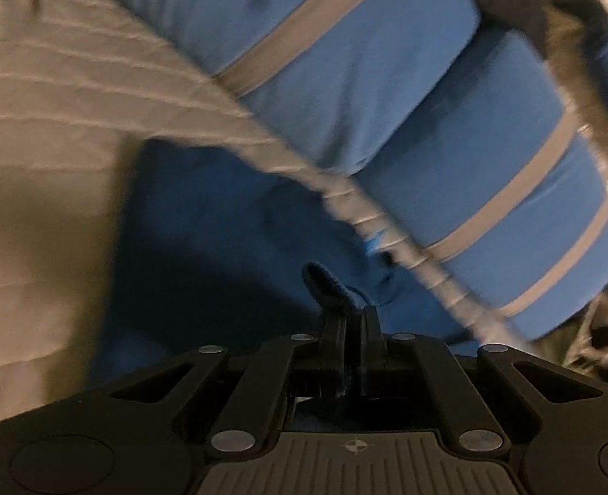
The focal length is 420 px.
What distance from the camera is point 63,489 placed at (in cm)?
4.8

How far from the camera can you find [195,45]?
15.82 inches

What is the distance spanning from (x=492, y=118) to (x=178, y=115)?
1.269ft

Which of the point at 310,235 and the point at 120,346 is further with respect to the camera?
the point at 310,235

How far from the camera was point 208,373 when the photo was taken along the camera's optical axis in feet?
0.277

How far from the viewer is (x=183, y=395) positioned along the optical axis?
7.5cm

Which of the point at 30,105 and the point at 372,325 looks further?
the point at 30,105

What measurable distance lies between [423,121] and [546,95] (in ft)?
0.644

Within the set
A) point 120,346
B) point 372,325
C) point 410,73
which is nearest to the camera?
point 372,325

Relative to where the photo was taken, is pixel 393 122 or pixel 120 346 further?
pixel 393 122

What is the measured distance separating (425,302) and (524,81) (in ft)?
1.078

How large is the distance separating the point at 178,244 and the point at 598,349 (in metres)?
0.843

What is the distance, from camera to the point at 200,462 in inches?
2.35

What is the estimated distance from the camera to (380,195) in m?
0.558

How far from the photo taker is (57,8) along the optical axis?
0.309 m

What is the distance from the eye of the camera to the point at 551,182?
1.791ft

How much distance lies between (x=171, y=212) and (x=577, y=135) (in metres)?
0.590

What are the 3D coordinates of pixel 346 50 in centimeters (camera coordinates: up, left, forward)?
(21.2, -4.2, 41.5)

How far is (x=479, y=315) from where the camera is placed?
636 millimetres

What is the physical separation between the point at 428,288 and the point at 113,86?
1.489 ft

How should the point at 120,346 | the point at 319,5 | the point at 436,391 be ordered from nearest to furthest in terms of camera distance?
the point at 436,391
the point at 120,346
the point at 319,5

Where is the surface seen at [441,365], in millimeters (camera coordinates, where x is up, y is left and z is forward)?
(-26, -29, 85)

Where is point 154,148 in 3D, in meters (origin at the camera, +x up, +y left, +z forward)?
(0.077, 0.121, 0.315)
